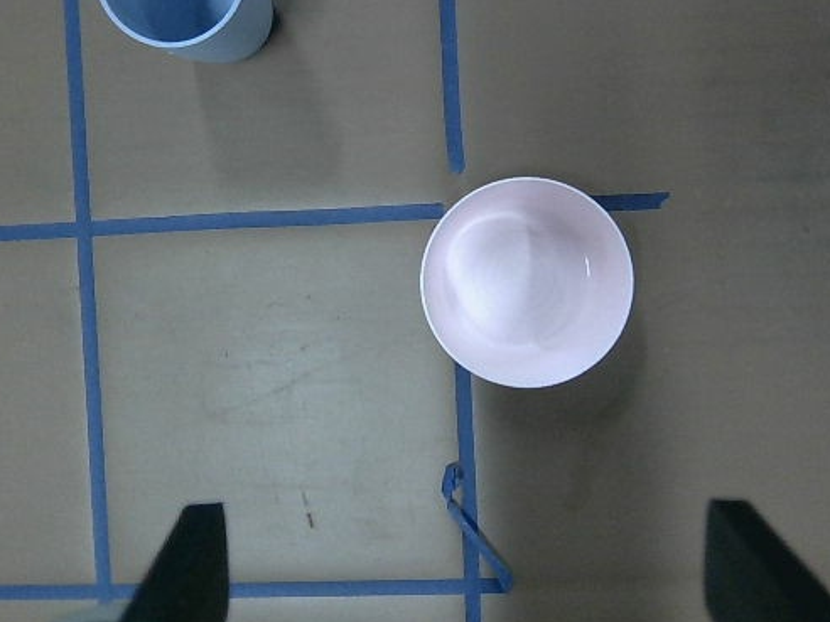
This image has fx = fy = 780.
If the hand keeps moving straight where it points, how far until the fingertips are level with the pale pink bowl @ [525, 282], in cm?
32.3cm

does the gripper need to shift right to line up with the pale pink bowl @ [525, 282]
Yes

